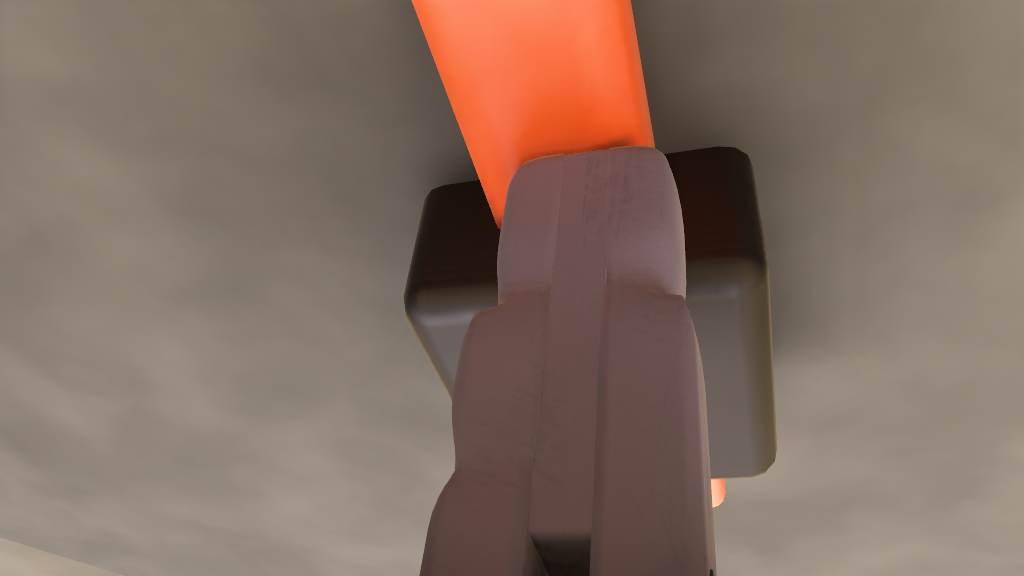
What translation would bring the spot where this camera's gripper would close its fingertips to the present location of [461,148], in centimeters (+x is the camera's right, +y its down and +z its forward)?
(-1.9, -0.9, 1.7)

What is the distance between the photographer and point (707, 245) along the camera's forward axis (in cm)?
11.7

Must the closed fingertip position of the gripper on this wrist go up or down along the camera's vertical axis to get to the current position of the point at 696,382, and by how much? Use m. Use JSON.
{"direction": "down", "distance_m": 0.022}

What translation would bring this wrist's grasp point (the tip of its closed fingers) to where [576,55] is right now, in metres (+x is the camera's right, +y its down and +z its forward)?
(-0.003, -0.015, -0.016)

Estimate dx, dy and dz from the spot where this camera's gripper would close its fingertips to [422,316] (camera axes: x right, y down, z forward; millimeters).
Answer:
(-24, 17, 8)

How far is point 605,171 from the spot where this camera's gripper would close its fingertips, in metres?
0.010

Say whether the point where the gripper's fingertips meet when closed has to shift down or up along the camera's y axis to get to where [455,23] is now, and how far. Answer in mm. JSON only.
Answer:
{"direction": "up", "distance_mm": 18}

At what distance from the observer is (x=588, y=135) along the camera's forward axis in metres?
0.111

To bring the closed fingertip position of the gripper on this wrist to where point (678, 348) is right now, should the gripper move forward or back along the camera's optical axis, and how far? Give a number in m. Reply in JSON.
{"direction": "back", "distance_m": 0.032}

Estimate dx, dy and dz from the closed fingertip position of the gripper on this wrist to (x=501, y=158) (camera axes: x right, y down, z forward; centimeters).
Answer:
(-1.2, -0.5, -0.3)

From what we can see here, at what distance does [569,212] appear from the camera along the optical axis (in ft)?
0.342

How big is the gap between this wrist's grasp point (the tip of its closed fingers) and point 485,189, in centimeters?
1.6

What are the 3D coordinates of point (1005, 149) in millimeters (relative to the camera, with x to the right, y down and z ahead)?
(74, -21, 126)

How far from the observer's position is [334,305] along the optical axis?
6.63 inches

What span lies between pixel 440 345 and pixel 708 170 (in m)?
0.049

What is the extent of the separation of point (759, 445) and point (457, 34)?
0.289 ft

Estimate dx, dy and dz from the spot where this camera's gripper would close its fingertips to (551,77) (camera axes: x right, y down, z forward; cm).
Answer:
(-0.6, -1.3, -1.4)

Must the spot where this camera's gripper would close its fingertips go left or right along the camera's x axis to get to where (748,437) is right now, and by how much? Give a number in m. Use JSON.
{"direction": "right", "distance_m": 0.030}

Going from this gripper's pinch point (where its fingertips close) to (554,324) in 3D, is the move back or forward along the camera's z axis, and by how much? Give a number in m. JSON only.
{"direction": "back", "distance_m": 0.025}
